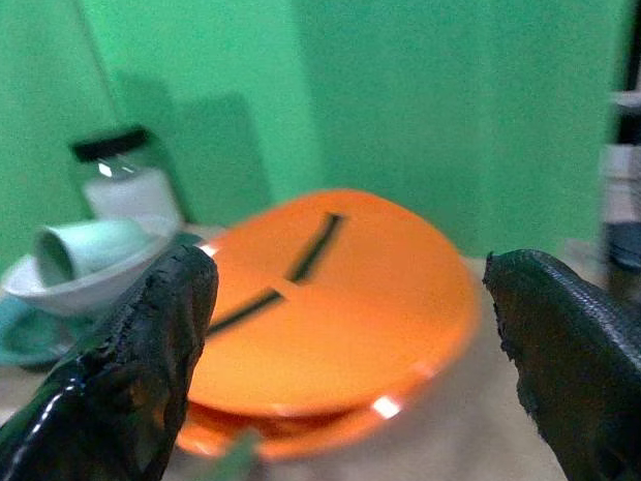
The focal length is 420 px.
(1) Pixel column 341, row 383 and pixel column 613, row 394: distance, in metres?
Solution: approximately 0.175m
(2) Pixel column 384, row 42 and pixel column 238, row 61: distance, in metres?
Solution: approximately 0.176m
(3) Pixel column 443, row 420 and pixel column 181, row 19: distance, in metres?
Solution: approximately 0.481m
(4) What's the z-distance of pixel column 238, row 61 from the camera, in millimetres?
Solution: approximately 451mm
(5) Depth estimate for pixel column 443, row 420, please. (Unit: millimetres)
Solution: approximately 257mm
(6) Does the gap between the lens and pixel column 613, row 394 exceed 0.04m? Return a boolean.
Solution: true
